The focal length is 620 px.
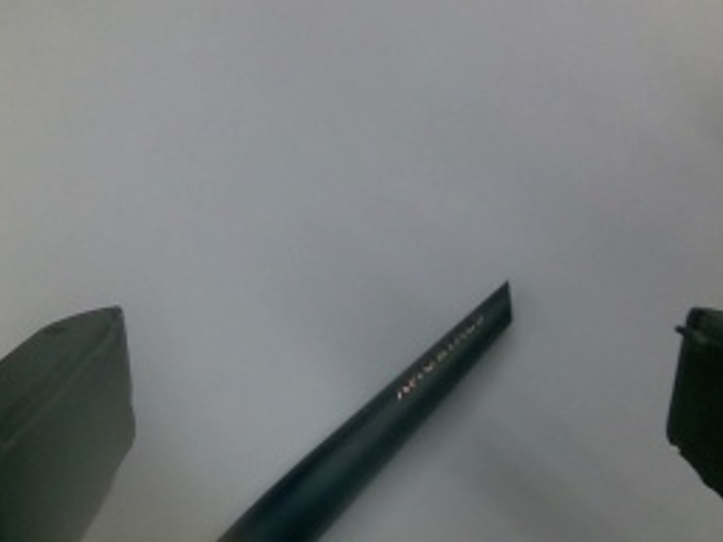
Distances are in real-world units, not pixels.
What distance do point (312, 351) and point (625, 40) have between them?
145 millimetres

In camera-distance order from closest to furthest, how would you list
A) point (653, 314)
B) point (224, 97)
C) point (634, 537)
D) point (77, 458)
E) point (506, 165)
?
point (77, 458) < point (634, 537) < point (653, 314) < point (506, 165) < point (224, 97)

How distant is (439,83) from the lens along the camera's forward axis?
207 mm

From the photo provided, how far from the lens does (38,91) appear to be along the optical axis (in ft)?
0.739

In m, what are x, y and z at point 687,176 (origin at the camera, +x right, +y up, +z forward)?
(0.095, 0.028, 0.183)

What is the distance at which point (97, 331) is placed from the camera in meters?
0.083

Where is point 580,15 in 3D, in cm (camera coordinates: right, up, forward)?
(7.4, 8.7, 21.3)

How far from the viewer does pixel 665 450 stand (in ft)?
0.496

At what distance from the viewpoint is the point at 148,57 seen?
0.743ft

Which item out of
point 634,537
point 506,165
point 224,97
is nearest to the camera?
point 634,537

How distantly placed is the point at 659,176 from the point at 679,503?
0.092m

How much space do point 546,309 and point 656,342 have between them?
2.9cm

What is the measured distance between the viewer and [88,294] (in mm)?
187

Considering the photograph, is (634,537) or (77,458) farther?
(634,537)

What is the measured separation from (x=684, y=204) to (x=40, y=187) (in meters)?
0.204

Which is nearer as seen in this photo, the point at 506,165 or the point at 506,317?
the point at 506,317

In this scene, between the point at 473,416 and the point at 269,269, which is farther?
the point at 269,269

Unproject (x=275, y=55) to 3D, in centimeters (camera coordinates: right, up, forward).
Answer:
(-3.1, 7.7, 22.0)

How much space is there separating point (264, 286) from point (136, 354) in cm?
4.2

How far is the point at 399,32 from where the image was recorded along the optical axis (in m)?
0.218

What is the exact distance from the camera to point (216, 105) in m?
0.213

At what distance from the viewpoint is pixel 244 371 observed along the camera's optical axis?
17.1cm

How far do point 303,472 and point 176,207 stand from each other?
0.318ft
